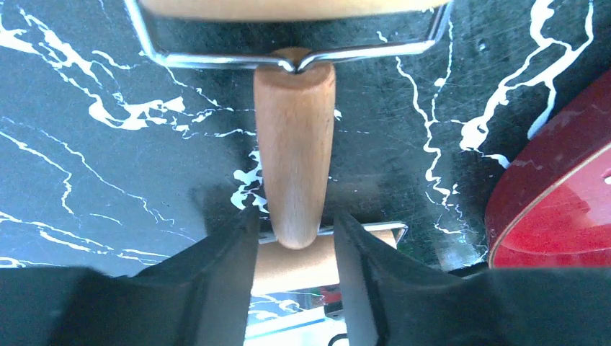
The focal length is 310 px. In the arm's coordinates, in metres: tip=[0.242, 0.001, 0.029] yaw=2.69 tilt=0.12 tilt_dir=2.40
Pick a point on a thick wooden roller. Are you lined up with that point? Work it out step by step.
Thick wooden roller: pixel (293, 96)
Spot straight below the gripper: (294, 213)
Gap right in the picture: about -0.002 m
Gap up in the picture: about 0.081 m
Picture right, in the arm's axes = (cos(yaw), sin(yaw)) = (cos(2.69), sin(2.69)) = (-0.900, 0.436)
Picture up, in the arm's axes = (-sin(yaw), cos(yaw)) = (-0.436, -0.900)
Move = gap right * picture right + gap up * picture up = -0.002 * (-0.900, 0.436) + 0.081 * (-0.436, -0.900) = (-0.034, -0.074) m
Target = tip + move = (0.242, 0.001) + (-0.034, -0.074) = (0.208, -0.073) m
Length of the move = sqrt((-0.034)^2 + (-0.074)^2) = 0.081 m
Lined up (within 0.02 m)? 0.081 >= 0.02, so no
